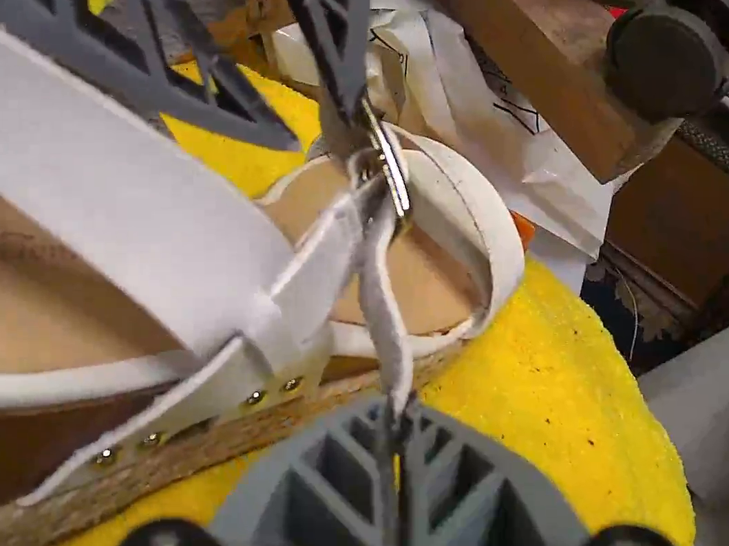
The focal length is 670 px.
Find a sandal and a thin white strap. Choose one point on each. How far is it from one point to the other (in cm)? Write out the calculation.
Sandal: pixel (45, 320), depth ≈ 9.2 cm
Thin white strap: pixel (155, 221), depth ≈ 9.1 cm
Difference in the image plane ≈ 2.2 cm
Depth difference = 9.2 − 9.1 = 0.1 cm
Straight-line distance = √(difference in the image plane² + depth difference²) = √(2.2² + 0.1²) = 2.2 cm
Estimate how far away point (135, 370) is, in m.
0.095
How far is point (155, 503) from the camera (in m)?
0.147
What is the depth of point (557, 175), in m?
0.393
